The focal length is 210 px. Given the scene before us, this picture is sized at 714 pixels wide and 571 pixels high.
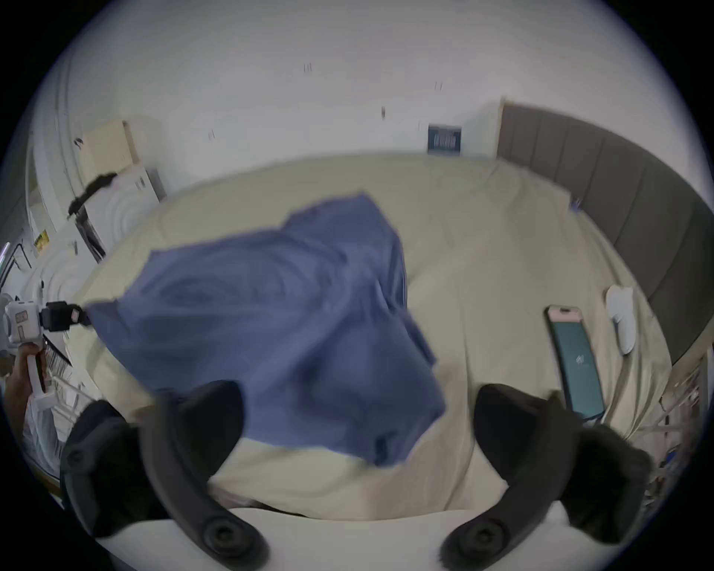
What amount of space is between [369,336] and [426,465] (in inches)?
5.58

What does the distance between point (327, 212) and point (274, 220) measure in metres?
0.133

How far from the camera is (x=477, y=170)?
23.43 inches

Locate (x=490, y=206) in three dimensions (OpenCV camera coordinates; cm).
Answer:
(30.4, -18.1, 39.9)

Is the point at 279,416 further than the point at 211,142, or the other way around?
the point at 211,142

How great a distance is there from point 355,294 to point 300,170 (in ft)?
2.185

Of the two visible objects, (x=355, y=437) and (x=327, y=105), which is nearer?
(x=355, y=437)

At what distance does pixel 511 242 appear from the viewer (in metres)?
0.315

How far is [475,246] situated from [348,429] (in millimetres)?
323

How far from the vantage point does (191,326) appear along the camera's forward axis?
0.232m

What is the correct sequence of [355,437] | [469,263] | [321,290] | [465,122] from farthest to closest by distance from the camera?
[465,122]
[469,263]
[321,290]
[355,437]

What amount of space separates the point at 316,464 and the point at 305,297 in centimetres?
18.4

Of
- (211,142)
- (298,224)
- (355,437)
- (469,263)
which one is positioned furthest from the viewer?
(211,142)

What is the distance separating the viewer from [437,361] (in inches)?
7.95

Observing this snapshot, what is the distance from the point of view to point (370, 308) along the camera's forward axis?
0.805 feet

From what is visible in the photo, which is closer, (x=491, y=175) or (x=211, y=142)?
(x=491, y=175)

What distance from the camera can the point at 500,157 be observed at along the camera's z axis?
0.728m

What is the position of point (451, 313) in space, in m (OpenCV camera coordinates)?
(0.115, 0.034, 0.239)

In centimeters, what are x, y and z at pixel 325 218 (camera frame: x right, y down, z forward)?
(-5.8, -12.5, 37.7)

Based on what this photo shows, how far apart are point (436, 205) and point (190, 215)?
2.520ft

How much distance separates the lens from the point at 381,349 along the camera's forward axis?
207mm

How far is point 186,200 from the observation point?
2.440 ft

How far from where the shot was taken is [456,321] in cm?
23.2
